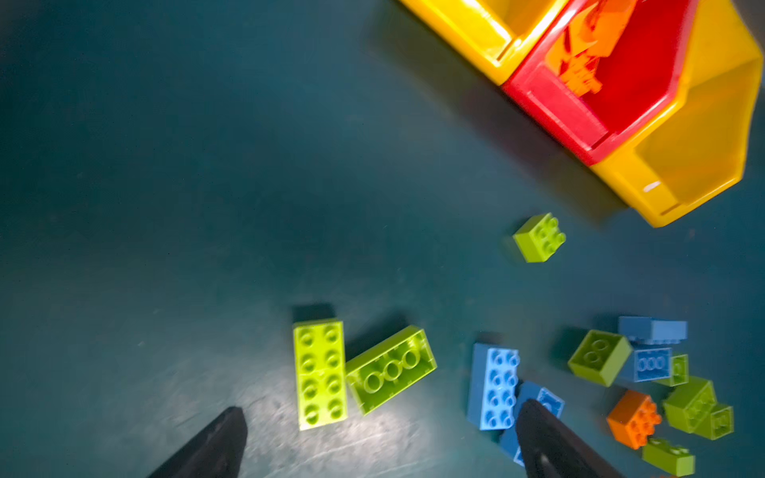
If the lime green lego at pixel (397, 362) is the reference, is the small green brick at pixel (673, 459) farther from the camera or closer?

Farther

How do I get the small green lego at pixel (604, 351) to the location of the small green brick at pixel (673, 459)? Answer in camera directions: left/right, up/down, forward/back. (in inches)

4.1 inches right; 4.8 inches down; 1.1 inches forward

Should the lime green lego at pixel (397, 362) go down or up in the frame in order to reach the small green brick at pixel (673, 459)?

Down

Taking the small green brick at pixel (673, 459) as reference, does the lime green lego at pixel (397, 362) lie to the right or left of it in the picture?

Left

